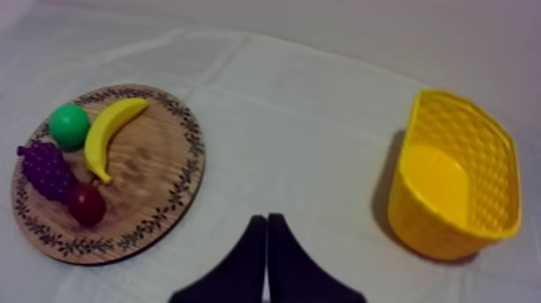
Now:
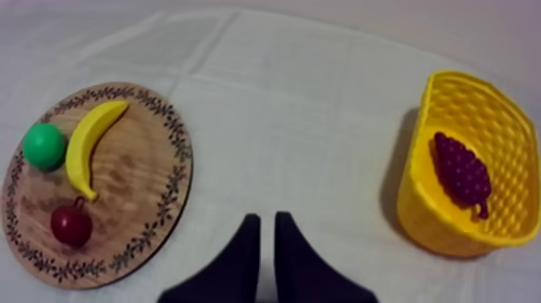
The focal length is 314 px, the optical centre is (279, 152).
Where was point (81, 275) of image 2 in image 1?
[88, 251]
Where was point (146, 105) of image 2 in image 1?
[165, 106]
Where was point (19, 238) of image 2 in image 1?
[27, 213]
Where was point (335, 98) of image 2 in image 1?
[335, 116]
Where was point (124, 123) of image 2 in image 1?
[142, 120]
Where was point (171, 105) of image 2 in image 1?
[187, 108]
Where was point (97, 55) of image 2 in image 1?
[118, 59]
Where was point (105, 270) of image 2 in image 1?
[112, 247]
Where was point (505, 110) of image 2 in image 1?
[486, 128]
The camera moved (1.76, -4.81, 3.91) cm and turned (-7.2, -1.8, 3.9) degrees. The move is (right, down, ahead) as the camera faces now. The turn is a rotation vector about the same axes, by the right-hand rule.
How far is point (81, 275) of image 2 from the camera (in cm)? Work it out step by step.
Same point in image 1: (88, 251)
Lens distortion: too large to triangulate
Estimated depth ~ 27.9 cm
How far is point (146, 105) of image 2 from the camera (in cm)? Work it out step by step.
Same point in image 1: (165, 106)
Lens distortion: too large to triangulate
Estimated depth ~ 40.3 cm
